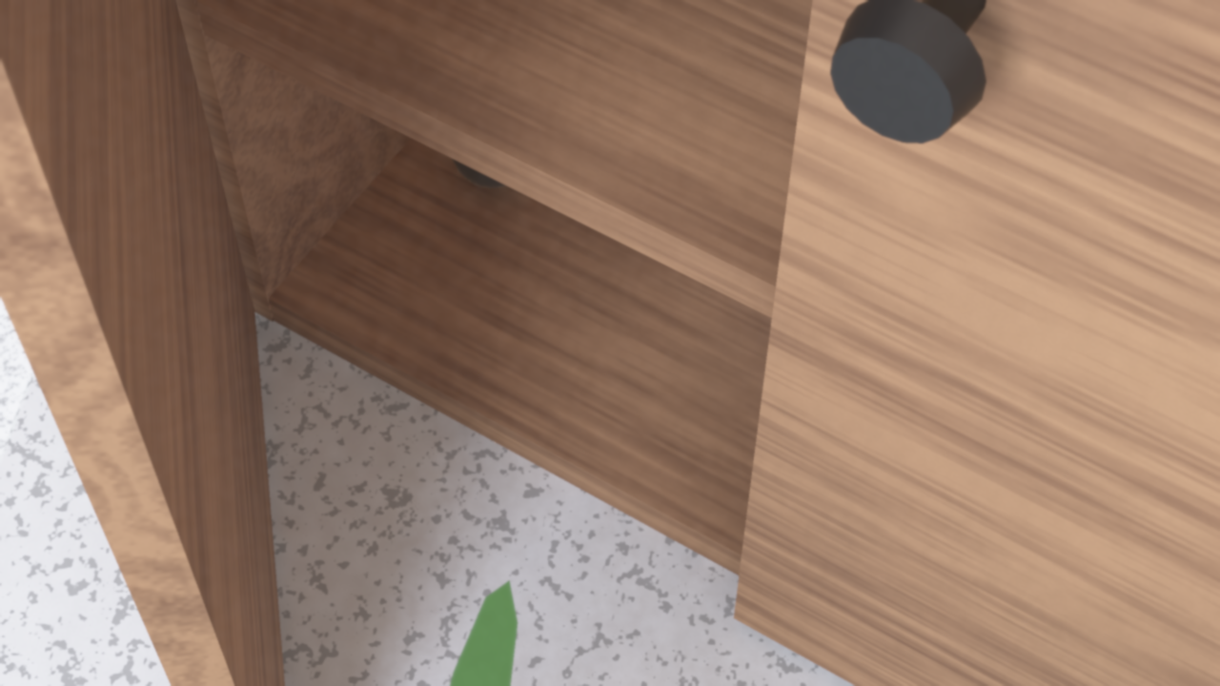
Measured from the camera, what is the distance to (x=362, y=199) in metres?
0.677

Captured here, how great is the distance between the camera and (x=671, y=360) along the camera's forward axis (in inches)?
25.18

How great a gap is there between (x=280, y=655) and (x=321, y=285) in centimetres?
13.5

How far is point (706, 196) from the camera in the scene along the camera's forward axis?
0.498 m

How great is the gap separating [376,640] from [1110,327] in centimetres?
28.1

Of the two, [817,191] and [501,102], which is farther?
[501,102]

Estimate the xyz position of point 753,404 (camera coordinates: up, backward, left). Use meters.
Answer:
(-0.020, -0.630, -0.047)

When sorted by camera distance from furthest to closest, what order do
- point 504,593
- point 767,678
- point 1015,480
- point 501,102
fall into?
point 767,678, point 501,102, point 1015,480, point 504,593

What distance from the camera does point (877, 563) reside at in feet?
1.719

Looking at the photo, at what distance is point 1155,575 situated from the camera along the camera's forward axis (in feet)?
1.492

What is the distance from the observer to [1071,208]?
1.242 feet

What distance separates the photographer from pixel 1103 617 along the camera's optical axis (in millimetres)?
481

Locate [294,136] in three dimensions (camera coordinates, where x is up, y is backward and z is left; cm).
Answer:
(6.6, -61.9, 10.1)

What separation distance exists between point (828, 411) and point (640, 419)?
0.152 meters

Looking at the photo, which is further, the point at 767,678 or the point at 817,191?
the point at 767,678

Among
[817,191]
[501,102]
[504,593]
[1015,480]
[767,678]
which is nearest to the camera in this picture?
[504,593]

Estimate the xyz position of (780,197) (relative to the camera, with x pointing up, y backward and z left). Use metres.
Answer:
(0.037, -0.498, -0.044)

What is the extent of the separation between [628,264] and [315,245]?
108mm

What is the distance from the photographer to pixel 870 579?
53.3 cm

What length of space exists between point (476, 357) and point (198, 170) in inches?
5.29

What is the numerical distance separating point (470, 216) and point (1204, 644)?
12.02 inches

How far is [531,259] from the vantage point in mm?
663
